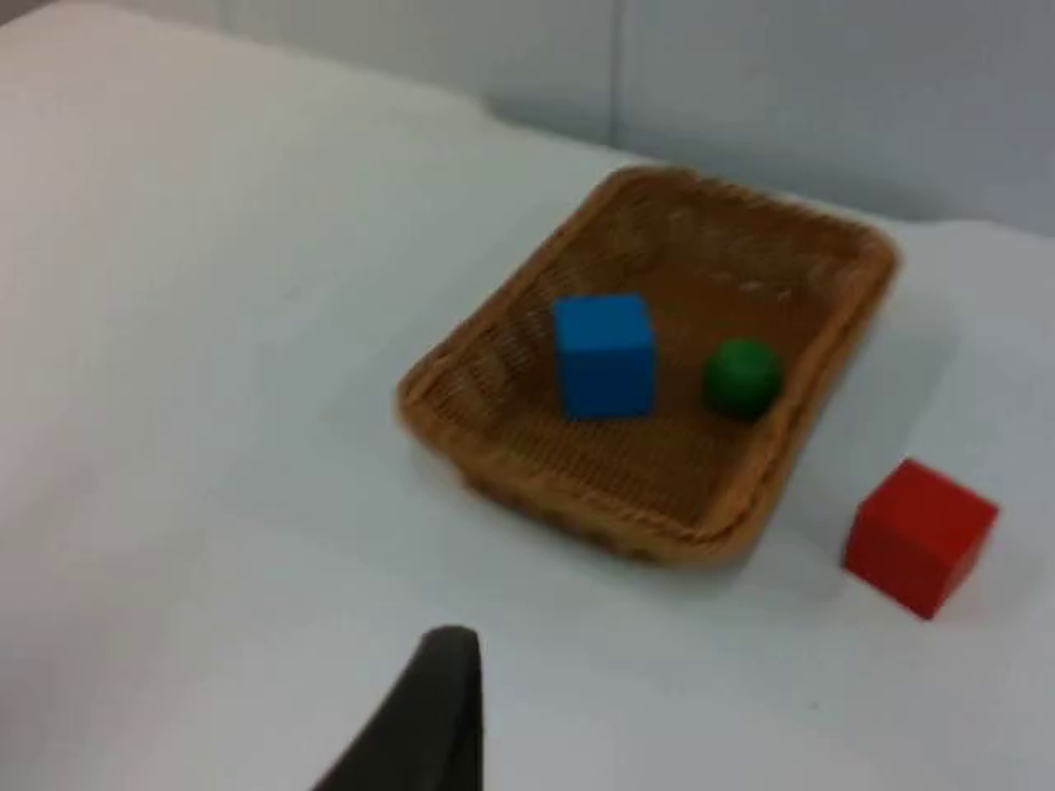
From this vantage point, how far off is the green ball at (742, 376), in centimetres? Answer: About 54.9 cm from the camera.
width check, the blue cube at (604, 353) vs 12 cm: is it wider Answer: No
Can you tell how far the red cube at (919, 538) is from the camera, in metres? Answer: Maybe 0.465 m.
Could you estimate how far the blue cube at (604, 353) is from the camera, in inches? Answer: About 20.9 in.
